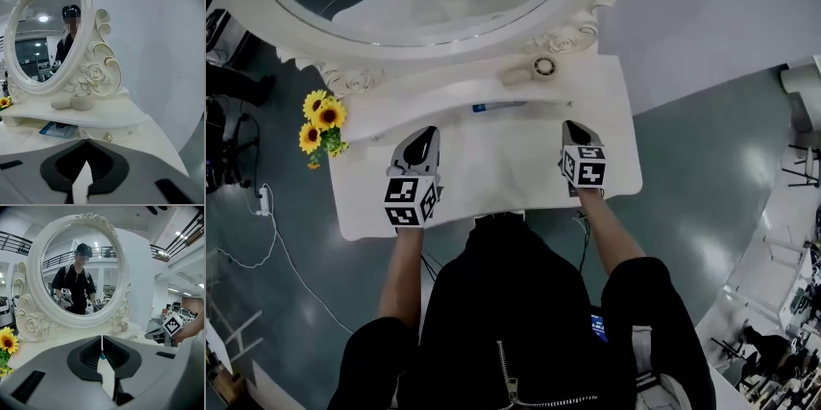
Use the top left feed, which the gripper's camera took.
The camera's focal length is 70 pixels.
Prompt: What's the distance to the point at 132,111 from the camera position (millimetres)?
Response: 199 millimetres from the camera.

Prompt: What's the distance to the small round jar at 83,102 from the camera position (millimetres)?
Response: 193 millimetres from the camera.

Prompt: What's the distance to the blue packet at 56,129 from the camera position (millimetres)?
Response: 239 millimetres from the camera.

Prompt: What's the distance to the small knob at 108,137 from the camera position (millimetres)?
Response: 183 millimetres from the camera.

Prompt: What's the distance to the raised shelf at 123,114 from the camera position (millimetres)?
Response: 189 millimetres from the camera.

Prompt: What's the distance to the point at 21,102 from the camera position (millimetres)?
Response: 277 millimetres from the camera.

